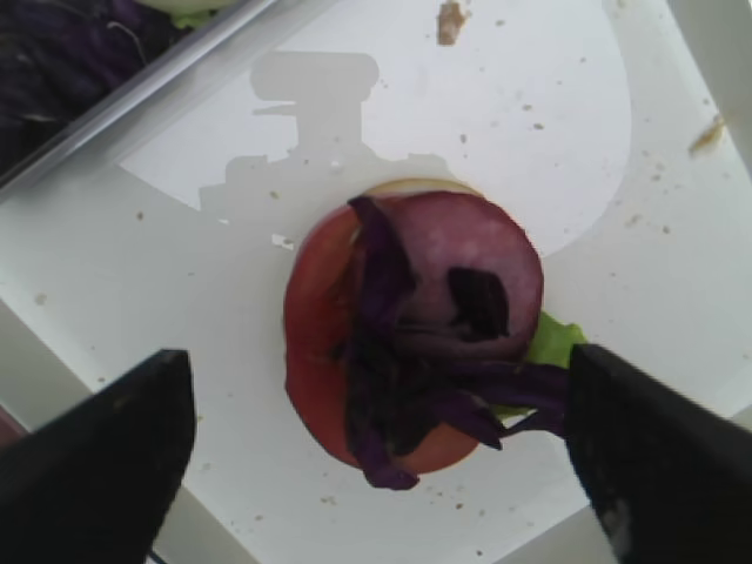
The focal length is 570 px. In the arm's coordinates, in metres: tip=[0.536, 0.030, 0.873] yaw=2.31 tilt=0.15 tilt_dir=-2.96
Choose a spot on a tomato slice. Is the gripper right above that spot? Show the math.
Tomato slice: pixel (314, 353)
Spot straight below the gripper: (370, 332)
Error right in the picture ≈ -0.016 m
Error up in the picture ≈ -0.016 m
Picture right, in the arm's axes = (cos(yaw), sin(yaw)) = (cos(2.31), sin(2.31)) = (-0.674, 0.739)
Picture up, in the arm's axes = (-sin(yaw), cos(yaw)) = (-0.739, -0.674)
Move = error right * picture right + error up * picture up = -0.016 * (-0.674, 0.739) + (-0.016) * (-0.739, -0.674) = (0.023, -0.001) m
Target = tip + move = (0.536, 0.030) + (0.023, -0.001) = (0.559, 0.029) m
Distance to move = sqrt(0.023^2 + (-0.001)^2) = 0.023 m
Lined up (within 0.02 m)? 0.023 >= 0.02, so no
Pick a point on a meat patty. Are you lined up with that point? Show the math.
Meat patty: pixel (470, 254)
Spot straight below the gripper: (370, 332)
Error right in the picture ≈ 0.029 m
Error up in the picture ≈ 0.018 m
Picture right, in the arm's axes = (cos(yaw), sin(yaw)) = (cos(2.31), sin(2.31)) = (-0.674, 0.739)
Picture up, in the arm's axes = (-sin(yaw), cos(yaw)) = (-0.739, -0.674)
Move = error right * picture right + error up * picture up = 0.029 * (-0.674, 0.739) + 0.018 * (-0.739, -0.674) = (-0.033, 0.009) m
Target = tip + move = (0.536, 0.030) + (-0.033, 0.009) = (0.503, 0.039) m
Distance to move = sqrt((-0.033)^2 + 0.009^2) = 0.034 m
Lined up (within 0.02 m)? 0.034 >= 0.02, so no
